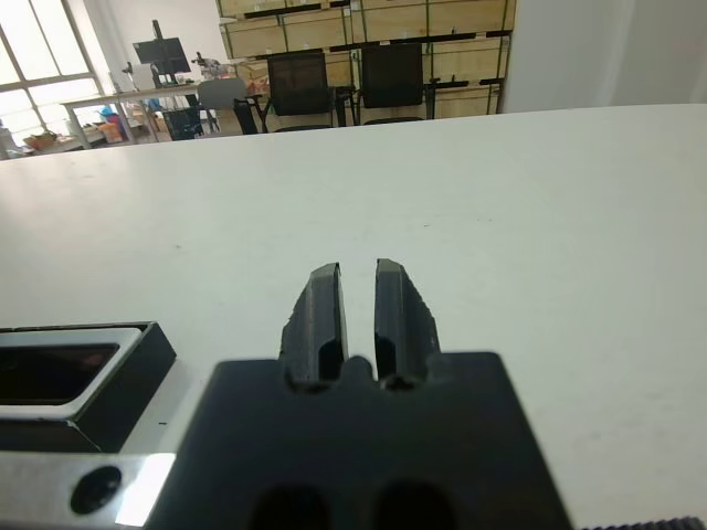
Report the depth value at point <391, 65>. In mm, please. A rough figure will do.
2167mm
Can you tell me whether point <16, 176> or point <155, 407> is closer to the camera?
Point <155, 407>
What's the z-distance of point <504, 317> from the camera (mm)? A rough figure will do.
149mm
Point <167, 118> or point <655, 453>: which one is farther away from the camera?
Point <167, 118>
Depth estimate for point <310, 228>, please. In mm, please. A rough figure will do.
250mm
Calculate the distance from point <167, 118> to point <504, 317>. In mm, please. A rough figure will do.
4375mm
